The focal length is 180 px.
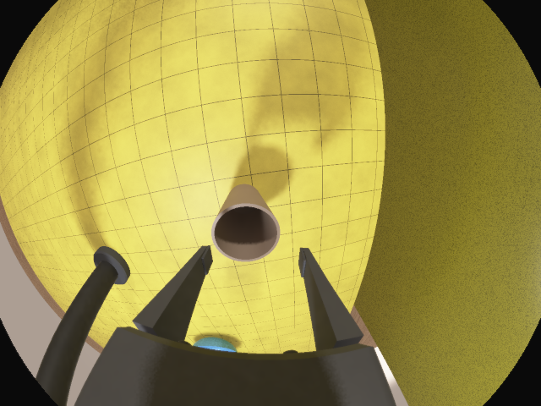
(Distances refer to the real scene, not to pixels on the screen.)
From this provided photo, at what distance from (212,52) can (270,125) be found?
0.130 m

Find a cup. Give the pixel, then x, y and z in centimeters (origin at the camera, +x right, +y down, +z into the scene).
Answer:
(245, 226), at (-3.2, 3.0, 23.5)

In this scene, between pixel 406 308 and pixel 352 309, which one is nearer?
pixel 406 308

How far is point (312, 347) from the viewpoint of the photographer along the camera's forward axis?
51.4 centimetres

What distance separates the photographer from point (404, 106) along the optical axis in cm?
40.9

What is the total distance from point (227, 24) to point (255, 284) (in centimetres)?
42.8

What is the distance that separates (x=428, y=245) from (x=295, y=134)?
21.04 inches

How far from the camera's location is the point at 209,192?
0.801ft

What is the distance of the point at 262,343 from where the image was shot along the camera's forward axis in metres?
0.442

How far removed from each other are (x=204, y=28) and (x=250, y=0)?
79 millimetres

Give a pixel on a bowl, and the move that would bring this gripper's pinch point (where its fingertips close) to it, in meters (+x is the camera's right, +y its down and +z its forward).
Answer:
(215, 342), offset (-0.127, 0.317, 0.225)

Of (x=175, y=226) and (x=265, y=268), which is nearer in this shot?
(x=175, y=226)

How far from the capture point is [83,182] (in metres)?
0.196

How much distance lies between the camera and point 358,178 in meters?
0.271

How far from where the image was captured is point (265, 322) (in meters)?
0.389

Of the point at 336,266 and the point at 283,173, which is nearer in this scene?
the point at 283,173

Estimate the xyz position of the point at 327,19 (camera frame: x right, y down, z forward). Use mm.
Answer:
(84, -271, 163)

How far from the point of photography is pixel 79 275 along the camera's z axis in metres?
0.264

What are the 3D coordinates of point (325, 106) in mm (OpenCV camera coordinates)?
(76, -133, 220)
